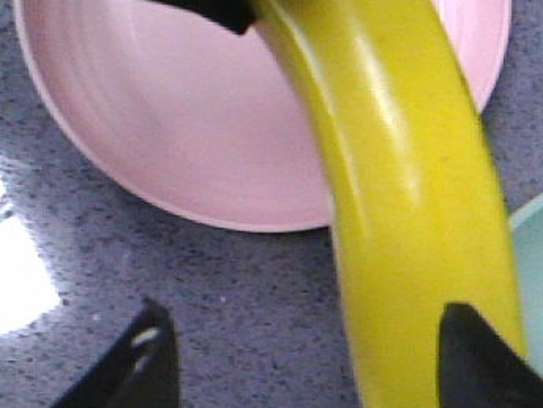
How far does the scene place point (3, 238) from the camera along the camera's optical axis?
30.8 cm

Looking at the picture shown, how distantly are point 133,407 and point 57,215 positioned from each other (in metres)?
0.232

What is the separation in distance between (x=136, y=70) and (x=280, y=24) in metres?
0.162

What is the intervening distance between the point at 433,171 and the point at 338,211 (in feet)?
0.075

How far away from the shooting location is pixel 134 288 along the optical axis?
0.312 meters

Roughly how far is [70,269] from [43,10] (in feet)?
0.332

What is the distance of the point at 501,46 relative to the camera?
31.2 centimetres

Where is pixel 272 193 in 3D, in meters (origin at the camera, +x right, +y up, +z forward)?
(0.000, 0.004, 0.306)

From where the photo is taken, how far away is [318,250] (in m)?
0.322

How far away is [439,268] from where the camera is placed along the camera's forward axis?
155mm

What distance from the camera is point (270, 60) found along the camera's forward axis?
32.2 cm

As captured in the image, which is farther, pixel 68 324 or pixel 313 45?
pixel 68 324

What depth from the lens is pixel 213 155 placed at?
313 mm

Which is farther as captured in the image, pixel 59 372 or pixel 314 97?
pixel 59 372

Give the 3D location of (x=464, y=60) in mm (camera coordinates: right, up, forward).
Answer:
(81, 60, 319)

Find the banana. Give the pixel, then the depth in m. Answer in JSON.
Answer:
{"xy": [398, 168], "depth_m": 0.154}

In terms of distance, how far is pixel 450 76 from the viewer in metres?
0.161

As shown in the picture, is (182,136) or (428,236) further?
(182,136)
